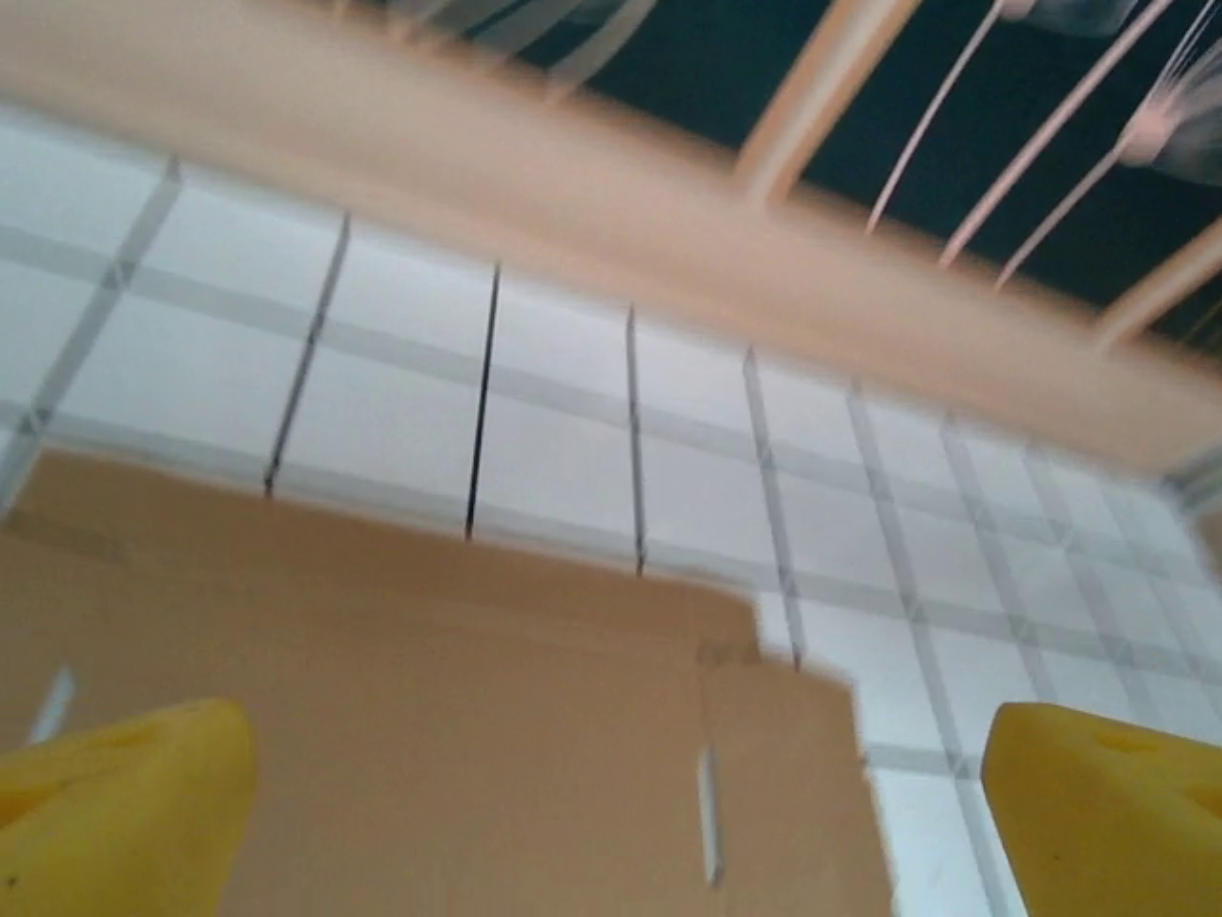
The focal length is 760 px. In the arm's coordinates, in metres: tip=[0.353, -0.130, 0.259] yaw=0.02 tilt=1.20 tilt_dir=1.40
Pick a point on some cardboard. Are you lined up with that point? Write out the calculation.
Cardboard: pixel (489, 725)
Where the gripper would land if lowered straight down: below the image
Offset right in the image ≈ 0.053 m
Offset up in the image ≈ 0.094 m
Image right, in the arm's axes = (cos(yaw), sin(yaw)) = (cos(0.02), sin(0.02)) = (1.000, 0.020)
Image up, in the arm's axes = (-sin(yaw), cos(yaw)) = (-0.020, 1.000)
Move = offset right × image right + offset up × image up = 0.053 × (1.000, 0.020) + 0.094 × (-0.020, 1.000) = (0.051, 0.095) m
New position = tip + move = (0.353, -0.130) + (0.051, 0.095) = (0.404, -0.035) m
Distance to move = √(0.051² + 0.095²) = 0.108 m
Lined up (within 0.02 m)? 0.108 ≥ 0.02, so no
